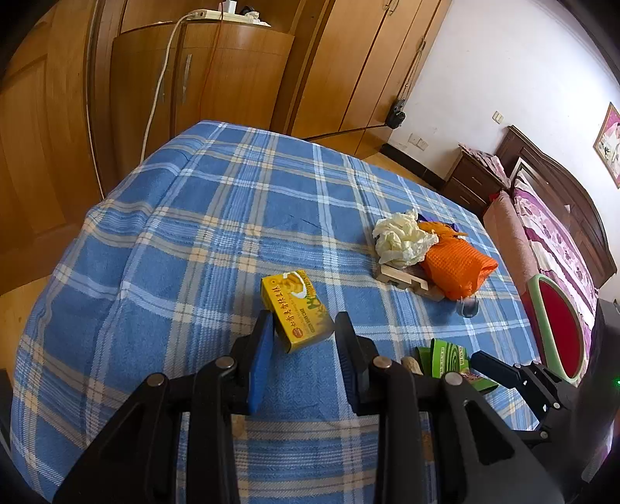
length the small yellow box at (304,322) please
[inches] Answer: 1.6
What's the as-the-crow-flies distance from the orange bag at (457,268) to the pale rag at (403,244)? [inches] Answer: 2.5
